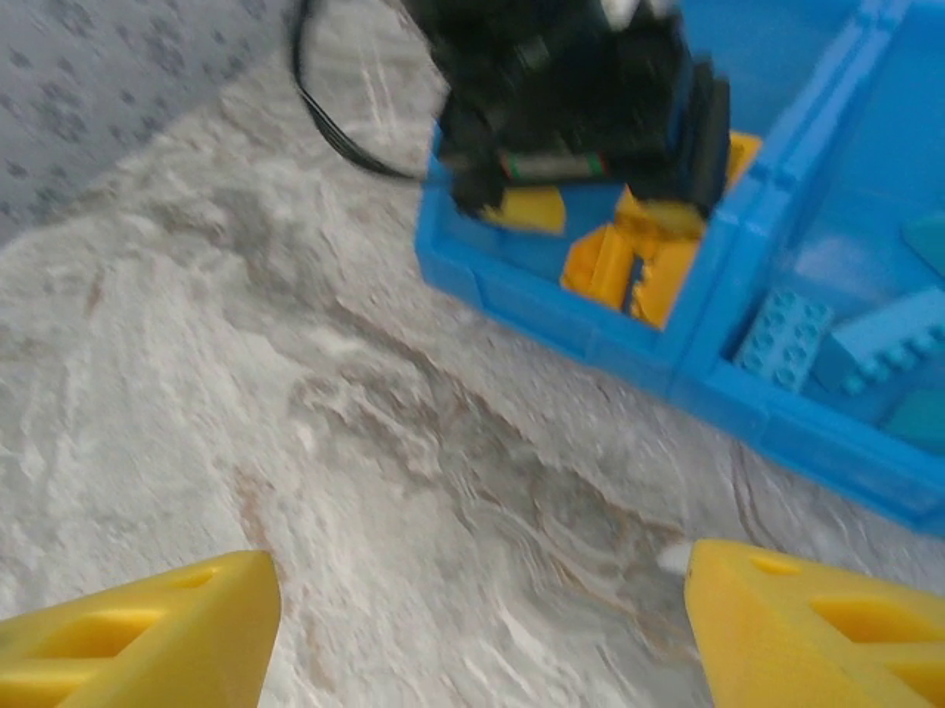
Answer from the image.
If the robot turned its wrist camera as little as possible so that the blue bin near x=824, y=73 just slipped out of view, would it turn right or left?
Left.
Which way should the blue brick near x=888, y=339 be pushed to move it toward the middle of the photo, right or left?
Left.
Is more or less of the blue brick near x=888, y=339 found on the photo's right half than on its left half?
More.
